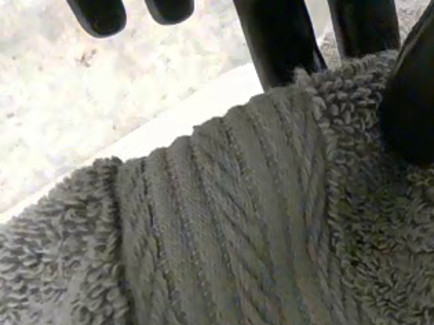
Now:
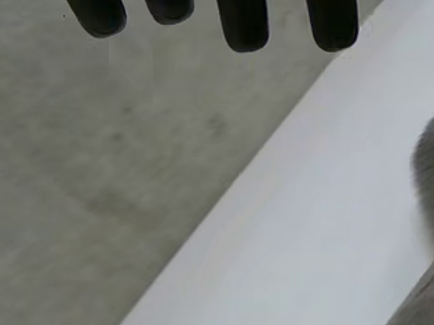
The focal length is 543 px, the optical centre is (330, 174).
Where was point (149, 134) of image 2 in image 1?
out of view
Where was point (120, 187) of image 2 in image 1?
out of view
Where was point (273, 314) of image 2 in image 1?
out of view
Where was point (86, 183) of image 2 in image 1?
out of view
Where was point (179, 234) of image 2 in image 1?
out of view
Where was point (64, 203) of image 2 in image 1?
out of view
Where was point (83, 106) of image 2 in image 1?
out of view
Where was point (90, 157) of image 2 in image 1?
out of view
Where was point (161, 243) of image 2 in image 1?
out of view
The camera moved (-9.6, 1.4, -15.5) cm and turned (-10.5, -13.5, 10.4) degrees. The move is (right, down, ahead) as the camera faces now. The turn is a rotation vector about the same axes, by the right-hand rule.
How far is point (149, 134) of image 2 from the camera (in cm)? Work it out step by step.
Same point in image 1: out of view, so can't triangulate
Estimated depth ≈ 69.1 cm
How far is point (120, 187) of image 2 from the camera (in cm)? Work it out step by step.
Same point in image 1: out of view, so can't triangulate
Estimated depth ≈ 65.9 cm
